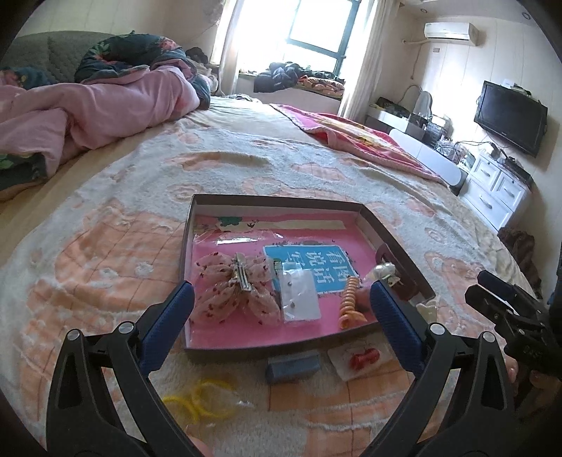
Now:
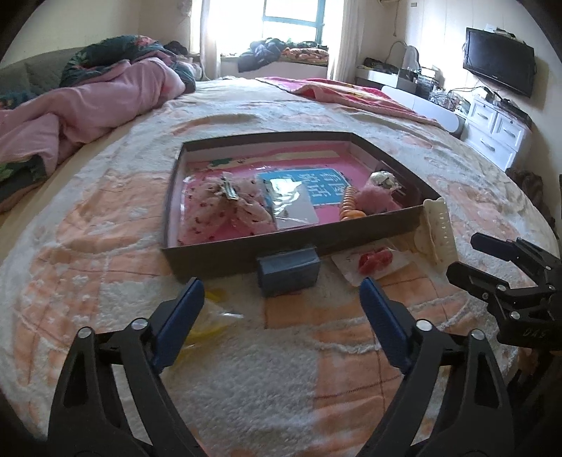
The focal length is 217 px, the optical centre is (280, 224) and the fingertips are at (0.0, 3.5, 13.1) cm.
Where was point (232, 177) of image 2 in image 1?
[245, 258]
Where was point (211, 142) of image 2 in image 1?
[223, 199]
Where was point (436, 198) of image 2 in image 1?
[429, 297]
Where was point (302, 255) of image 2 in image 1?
[306, 361]
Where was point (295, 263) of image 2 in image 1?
[300, 368]
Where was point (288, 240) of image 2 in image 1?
[295, 347]
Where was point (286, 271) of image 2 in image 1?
[291, 374]
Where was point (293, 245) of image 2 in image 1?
[298, 350]
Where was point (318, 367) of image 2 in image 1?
[307, 440]
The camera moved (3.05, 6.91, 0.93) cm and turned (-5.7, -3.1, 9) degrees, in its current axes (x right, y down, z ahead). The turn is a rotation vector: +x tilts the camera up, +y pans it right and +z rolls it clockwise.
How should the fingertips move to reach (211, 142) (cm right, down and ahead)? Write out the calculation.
In image 1: (223, 199)
Lens distortion: too large to triangulate
Estimated depth ≈ 30.5 cm
Right of the camera ≈ -10.5 cm
Down from the camera ≈ -12.5 cm
From the fingertips = (right, down, depth) − fingertips = (-10.5, -12.5, 30.5) − (0.0, 3.5, 13.1) = (-10.5, -16.0, 17.4) cm
Between the fingers? no
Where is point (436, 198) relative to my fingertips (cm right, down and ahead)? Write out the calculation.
In image 1: (429, 297)
Lens distortion: too large to triangulate
Estimated depth ≈ 21.9 cm
Right of the camera ≈ 19.6 cm
Down from the camera ≈ -3.2 cm
From the fingertips = (right, down, depth) − fingertips = (19.6, -3.2, 21.9) − (0.0, 3.5, 13.1) = (19.6, -6.7, 8.8) cm
Between the fingers? no
